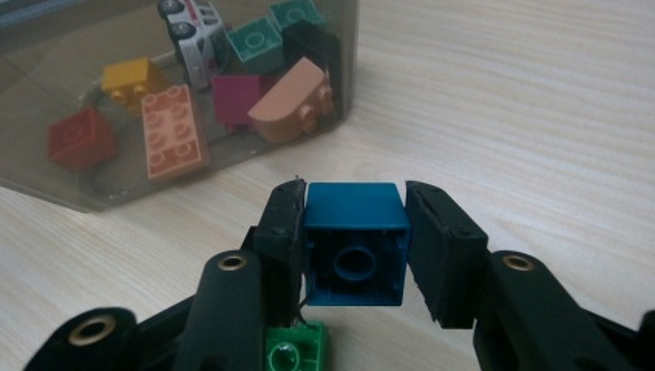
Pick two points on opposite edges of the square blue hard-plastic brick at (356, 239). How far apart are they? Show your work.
Real size ≈ 3.9 cm
Edges: (356, 183), (356, 305)
Size in pixels = 305 - 183 = 122 px
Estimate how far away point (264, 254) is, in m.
0.072
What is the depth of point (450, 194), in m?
0.190
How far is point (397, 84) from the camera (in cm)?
23.2
